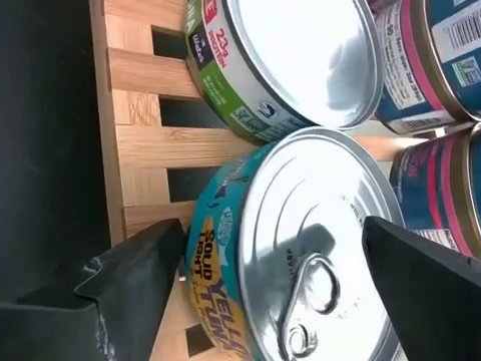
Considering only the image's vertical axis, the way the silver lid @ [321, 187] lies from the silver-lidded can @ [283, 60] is down.
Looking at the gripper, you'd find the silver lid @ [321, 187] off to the right in this shot.
